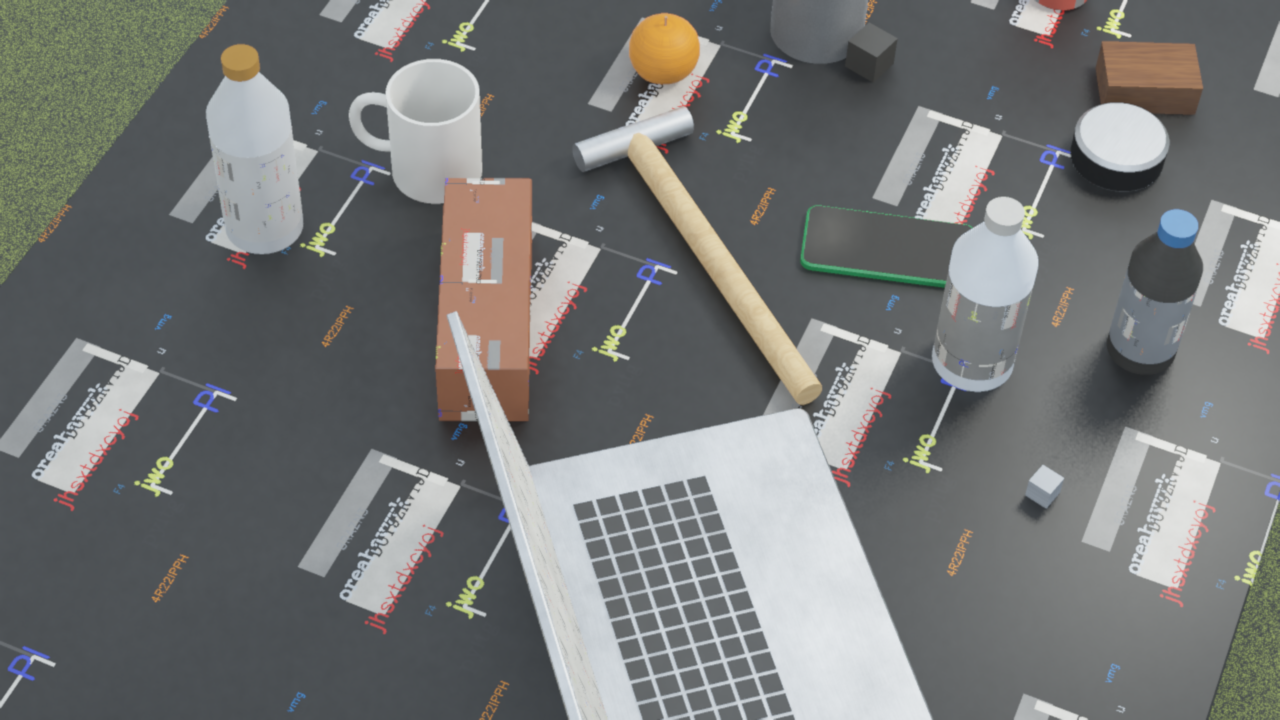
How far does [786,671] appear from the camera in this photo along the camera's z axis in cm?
181.1

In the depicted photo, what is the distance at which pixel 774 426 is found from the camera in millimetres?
1955

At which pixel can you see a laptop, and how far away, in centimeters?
(699, 574), 186.2 centimeters

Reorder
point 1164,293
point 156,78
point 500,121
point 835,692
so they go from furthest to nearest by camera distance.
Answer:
1. point 156,78
2. point 500,121
3. point 1164,293
4. point 835,692

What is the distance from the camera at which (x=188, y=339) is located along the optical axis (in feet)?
6.60

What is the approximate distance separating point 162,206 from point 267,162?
164mm

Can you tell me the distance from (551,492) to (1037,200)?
0.55m

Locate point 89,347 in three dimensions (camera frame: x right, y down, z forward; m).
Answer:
(-0.465, -0.011, 2.002)

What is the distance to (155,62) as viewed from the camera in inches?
129.64

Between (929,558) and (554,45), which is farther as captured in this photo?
(554,45)

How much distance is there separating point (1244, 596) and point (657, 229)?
59.7 cm

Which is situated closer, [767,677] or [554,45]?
[767,677]

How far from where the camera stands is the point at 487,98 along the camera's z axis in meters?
2.20

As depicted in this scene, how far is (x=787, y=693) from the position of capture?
5.902ft

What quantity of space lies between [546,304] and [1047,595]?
1.626ft

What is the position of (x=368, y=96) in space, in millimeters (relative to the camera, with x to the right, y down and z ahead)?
(-237, -230, 2074)

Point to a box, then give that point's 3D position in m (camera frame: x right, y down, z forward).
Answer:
(486, 292), at (-0.127, -0.056, 1.959)

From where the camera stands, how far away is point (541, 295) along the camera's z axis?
205.1 centimetres

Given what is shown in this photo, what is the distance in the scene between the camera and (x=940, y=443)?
1.96 meters
